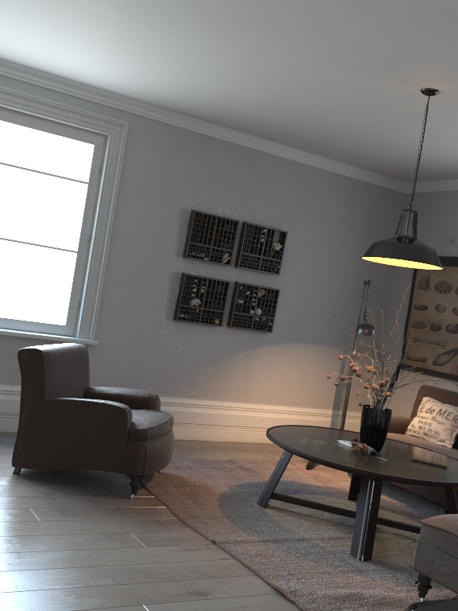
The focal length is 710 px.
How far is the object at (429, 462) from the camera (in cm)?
425.2
